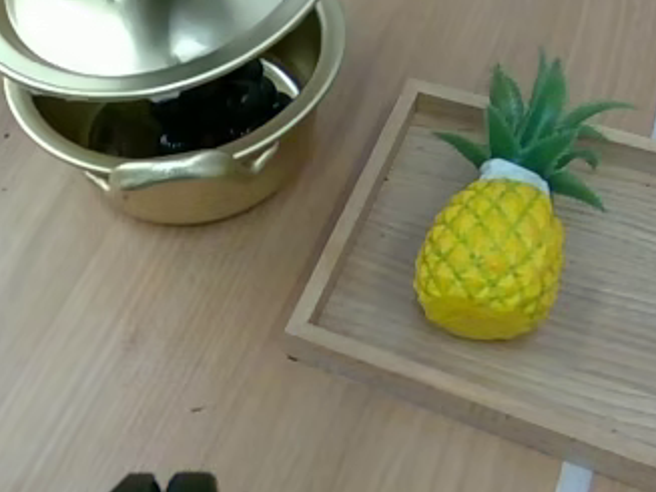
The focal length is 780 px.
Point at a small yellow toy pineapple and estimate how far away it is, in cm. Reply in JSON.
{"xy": [486, 276], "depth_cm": 30.1}
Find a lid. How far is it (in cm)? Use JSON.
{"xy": [81, 21], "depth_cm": 32.5}
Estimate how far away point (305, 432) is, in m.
0.34
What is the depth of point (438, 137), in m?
0.37
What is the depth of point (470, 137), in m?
0.40
